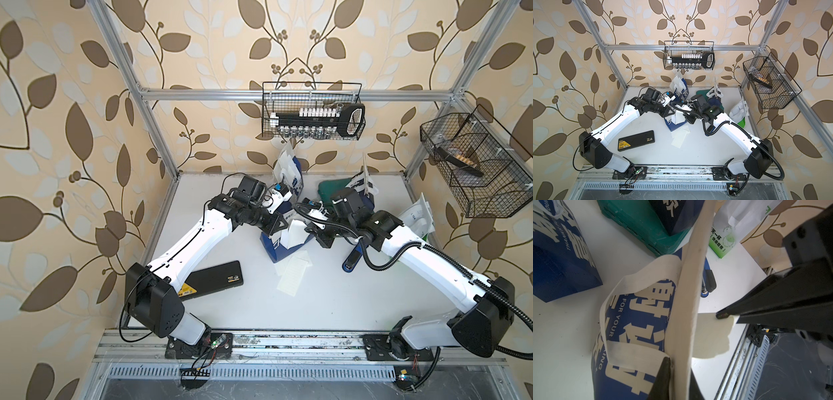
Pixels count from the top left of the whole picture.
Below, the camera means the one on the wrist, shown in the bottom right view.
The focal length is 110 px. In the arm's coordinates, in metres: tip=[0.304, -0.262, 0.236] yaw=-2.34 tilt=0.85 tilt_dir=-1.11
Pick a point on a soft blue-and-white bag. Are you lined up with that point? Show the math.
Soft blue-and-white bag: pixel (637, 307)
Where the gripper would land if it went straight down: (645, 346)
Offset right in the picture ≈ -0.034 m
Offset up in the picture ≈ 0.061 m
Picture right, in the arm's axes = (cos(yaw), sin(yaw)) = (cos(-2.34), sin(-2.34)) = (-0.696, -0.718)
Picture up, in the arm's axes = (-sin(yaw), cos(yaw)) = (0.718, -0.696)
Move = offset right × picture right + offset up × picture up = -0.034 × (-0.696, -0.718) + 0.061 × (0.718, -0.696) = (0.067, -0.018) m
Goal = tip + move = (0.304, -0.262) + (0.067, -0.018) = (0.371, -0.280) m
Length of the move = √(0.067² + (-0.018)²) = 0.069 m
Lined up (within 0.02 m)? 0.069 ≥ 0.02, so no
